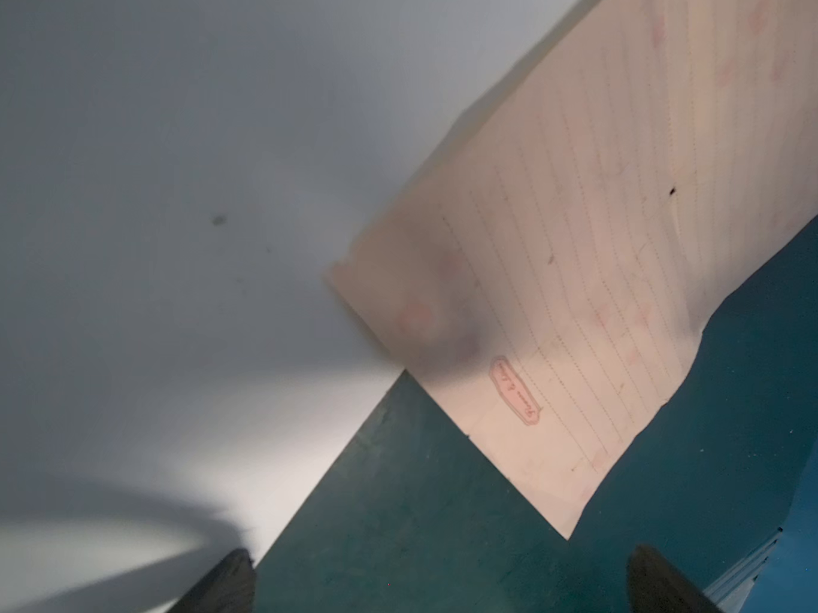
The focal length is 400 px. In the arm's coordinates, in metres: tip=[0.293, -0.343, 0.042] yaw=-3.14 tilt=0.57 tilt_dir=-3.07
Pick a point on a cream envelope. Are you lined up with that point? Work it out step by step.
Cream envelope: at (568, 283)
Going straight down, the gripper lands at: (393, 479)
Gap right in the picture ≈ 0.061 m
Gap up in the picture ≈ 0.044 m
Picture right, in the arm's axes = (cos(yaw), sin(yaw)) = (cos(-3.14), sin(-3.14)) = (-1.000, -0.002)
Picture up, in the arm's axes = (-sin(yaw), cos(yaw)) = (0.002, -1.000)
Move = gap right × picture right + gap up × picture up = 0.061 × (-1.000, -0.002) + 0.044 × (0.002, -1.000) = (-0.061, -0.044) m
Target = tip + move = (0.293, -0.343) + (-0.061, -0.044) = (0.232, -0.387) m
Length of the move = √((-0.061)² + (-0.044)²) = 0.075 m
Lined up (within 0.02 m)? 0.075 ≥ 0.02, so no
